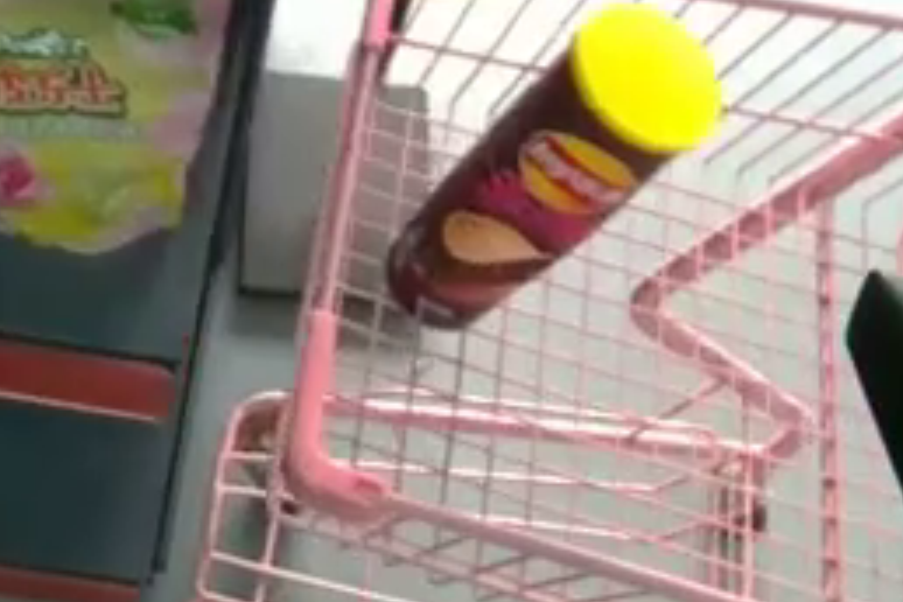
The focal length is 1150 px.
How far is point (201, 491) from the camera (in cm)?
116.4
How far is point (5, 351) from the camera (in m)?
0.696
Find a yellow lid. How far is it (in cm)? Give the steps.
Position in the image: (645, 71)
Edge pixels: (589, 19), (706, 135)
Size in pixels = √((706 − 589)² + (135 − 19)²) = 165 px
True size ≈ 6.7 cm
Depth = focal length × true size / size in pixels = 1150 × 6.7 / 165 = 46.7 cm
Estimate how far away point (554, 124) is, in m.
0.479
